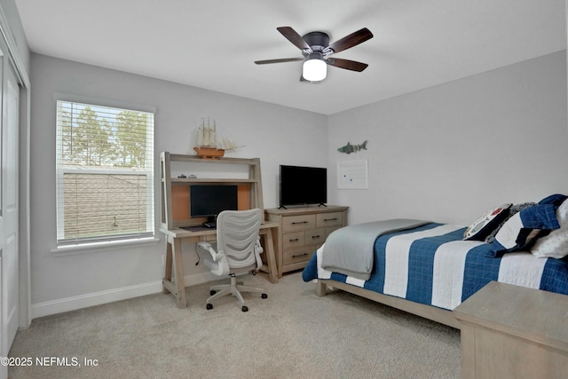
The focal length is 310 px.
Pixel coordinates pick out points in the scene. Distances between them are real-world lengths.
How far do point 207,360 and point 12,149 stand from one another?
2.09 metres

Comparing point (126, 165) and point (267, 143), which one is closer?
point (126, 165)

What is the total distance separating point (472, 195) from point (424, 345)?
195 centimetres

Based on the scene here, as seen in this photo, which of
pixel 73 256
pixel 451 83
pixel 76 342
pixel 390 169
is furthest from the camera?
pixel 390 169

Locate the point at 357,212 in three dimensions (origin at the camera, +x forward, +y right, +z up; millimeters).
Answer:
(4695, 1111, -350)

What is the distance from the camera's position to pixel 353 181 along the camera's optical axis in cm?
473

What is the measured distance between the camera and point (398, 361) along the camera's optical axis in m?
2.04

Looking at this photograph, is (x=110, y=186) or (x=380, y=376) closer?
(x=380, y=376)

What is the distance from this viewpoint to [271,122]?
14.6 ft

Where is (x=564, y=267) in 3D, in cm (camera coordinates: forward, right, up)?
(190, 173, -48)

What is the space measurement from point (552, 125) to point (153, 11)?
3588mm

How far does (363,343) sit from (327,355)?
0.32 meters

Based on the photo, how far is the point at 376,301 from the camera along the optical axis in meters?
2.81

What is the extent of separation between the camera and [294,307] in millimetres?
2957

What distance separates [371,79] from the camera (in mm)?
3521

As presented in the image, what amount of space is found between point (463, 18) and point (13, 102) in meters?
3.38

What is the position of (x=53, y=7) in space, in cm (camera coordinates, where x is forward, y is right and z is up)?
(213, -159, 125)

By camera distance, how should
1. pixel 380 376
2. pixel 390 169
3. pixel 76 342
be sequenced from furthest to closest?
pixel 390 169
pixel 76 342
pixel 380 376

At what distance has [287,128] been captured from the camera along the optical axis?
15.2 ft

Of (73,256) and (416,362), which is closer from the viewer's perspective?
(416,362)

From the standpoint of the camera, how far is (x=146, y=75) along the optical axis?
339 cm

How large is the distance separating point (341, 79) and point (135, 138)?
7.76 feet

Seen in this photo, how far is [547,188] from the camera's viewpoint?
295cm
